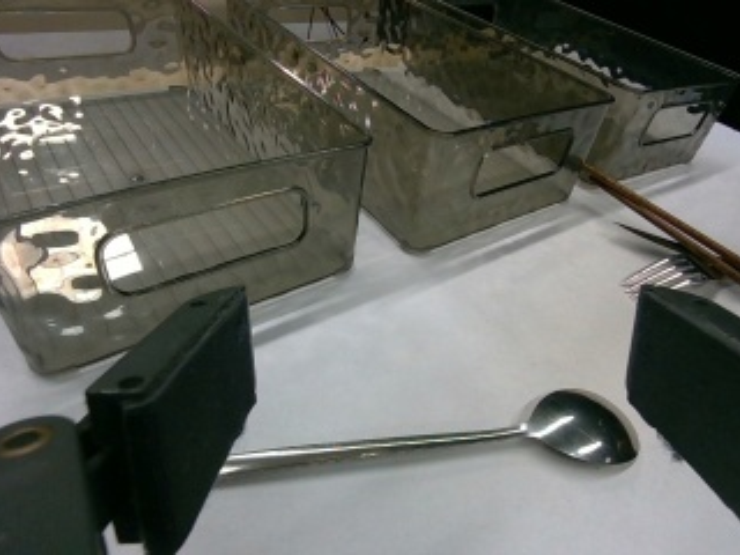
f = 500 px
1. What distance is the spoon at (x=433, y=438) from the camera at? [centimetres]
About 20 cm.
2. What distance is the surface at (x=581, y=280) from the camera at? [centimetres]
About 29 cm.
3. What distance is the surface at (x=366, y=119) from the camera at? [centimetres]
About 28 cm.
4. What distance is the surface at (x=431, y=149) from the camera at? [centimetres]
About 24 cm.
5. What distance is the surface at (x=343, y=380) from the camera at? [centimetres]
About 22 cm.
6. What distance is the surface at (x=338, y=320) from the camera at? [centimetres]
About 25 cm.
